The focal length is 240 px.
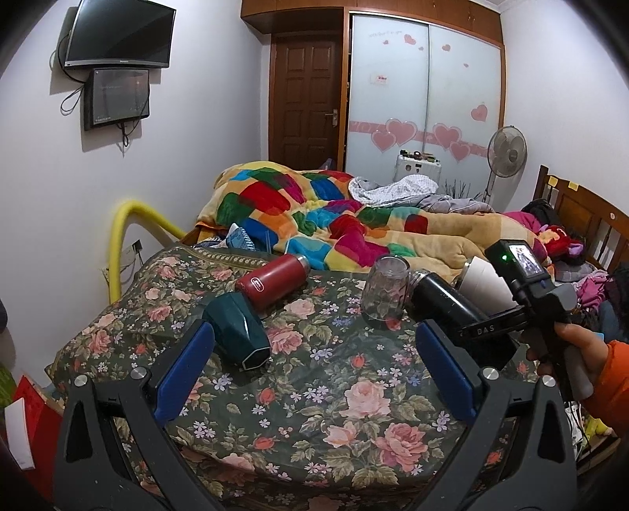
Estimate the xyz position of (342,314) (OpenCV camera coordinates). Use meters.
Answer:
(0.043, 0.095, 0.366)

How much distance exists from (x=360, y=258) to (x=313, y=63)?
2643 mm

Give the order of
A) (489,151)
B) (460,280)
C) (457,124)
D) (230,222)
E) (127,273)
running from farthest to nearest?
1. (457,124)
2. (489,151)
3. (127,273)
4. (230,222)
5. (460,280)

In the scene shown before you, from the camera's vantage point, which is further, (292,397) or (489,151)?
(489,151)

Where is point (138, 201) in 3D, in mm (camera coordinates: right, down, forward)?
(-982, -291, 1058)

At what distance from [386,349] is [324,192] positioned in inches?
32.82

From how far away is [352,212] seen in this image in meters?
0.86

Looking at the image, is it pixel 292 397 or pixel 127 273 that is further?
pixel 127 273

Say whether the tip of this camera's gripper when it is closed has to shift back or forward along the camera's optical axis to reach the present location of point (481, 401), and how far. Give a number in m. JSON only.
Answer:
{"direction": "back", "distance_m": 0.075}

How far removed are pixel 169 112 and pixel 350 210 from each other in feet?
4.33

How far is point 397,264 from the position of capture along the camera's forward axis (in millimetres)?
342

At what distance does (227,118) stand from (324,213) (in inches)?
65.72

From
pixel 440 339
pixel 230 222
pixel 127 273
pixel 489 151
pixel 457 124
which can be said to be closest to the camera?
pixel 440 339

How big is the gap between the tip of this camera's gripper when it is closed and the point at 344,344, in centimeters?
21.5

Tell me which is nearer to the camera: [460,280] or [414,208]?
[460,280]

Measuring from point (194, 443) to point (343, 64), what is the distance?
238.5cm

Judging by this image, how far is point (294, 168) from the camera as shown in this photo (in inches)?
111.73

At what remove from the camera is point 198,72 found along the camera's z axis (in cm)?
126.4

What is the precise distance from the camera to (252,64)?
6.548 feet

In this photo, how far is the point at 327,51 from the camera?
79.52 inches

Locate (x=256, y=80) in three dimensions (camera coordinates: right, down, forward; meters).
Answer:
(-0.669, -1.976, 2.196)

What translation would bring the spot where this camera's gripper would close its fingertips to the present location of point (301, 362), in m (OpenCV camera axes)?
(-0.018, 0.109, 0.165)

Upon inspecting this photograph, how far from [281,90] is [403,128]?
152.5cm

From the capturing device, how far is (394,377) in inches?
10.65

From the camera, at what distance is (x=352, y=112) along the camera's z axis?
187.4 cm

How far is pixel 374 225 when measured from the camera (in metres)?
0.83

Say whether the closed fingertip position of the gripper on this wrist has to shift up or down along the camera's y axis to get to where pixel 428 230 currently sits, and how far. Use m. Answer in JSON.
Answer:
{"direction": "up", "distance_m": 0.115}
